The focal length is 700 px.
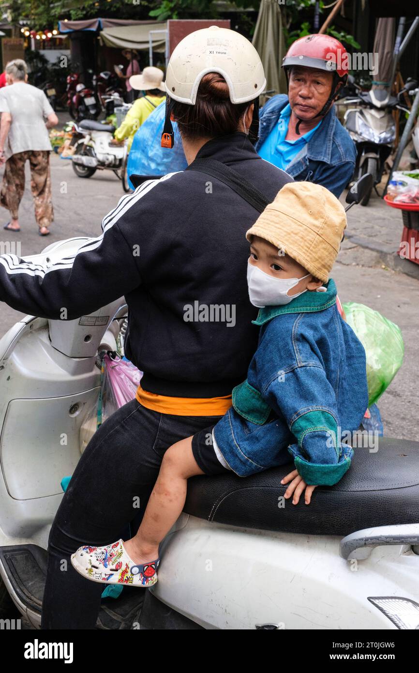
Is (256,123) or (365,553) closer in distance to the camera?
(365,553)

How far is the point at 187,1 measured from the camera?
43.1 ft

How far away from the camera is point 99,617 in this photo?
6.95 feet

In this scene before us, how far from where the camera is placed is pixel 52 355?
87.6 inches

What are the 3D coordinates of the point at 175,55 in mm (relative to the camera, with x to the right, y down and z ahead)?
(-81, -663, 1643)

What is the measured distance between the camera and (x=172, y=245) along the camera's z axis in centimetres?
153

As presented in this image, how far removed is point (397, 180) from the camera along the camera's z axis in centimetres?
609

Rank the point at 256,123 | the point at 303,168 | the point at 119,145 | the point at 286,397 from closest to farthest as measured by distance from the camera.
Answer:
the point at 286,397, the point at 256,123, the point at 303,168, the point at 119,145

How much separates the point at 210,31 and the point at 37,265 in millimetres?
701

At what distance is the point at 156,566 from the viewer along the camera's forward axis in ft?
5.90

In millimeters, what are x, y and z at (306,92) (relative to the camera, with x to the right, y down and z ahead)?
(429, -1078, 3080)

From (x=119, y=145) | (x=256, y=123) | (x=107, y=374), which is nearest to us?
(x=256, y=123)

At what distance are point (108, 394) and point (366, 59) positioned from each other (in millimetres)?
8617

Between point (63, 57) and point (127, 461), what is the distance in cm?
555

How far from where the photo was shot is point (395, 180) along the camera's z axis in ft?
20.1

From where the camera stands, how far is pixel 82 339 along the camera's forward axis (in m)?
2.18

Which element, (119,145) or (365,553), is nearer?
(365,553)

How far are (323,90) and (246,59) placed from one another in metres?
1.59

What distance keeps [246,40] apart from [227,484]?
3.61 feet

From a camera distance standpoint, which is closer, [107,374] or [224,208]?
[224,208]

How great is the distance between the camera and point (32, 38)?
26391mm

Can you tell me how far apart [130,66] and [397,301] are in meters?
16.6

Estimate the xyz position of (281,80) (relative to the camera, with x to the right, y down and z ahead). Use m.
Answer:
(0.96, -3.43, 9.30)
